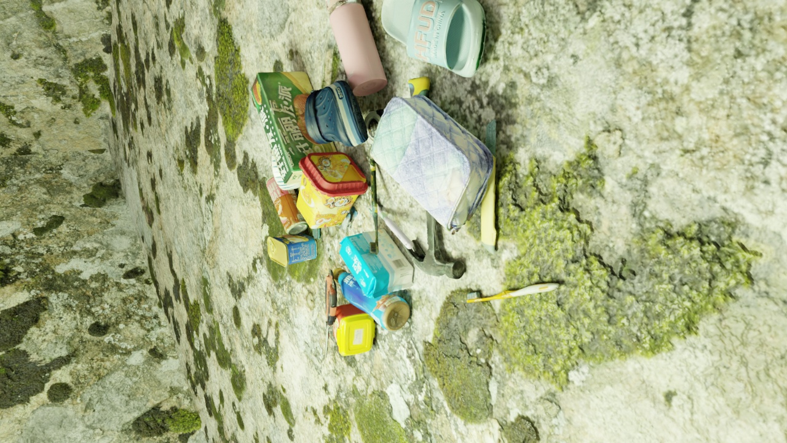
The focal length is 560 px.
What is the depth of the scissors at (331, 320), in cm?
119.3
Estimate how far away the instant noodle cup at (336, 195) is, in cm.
110.7
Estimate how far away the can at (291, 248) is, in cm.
133.4
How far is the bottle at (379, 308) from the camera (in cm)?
111.3
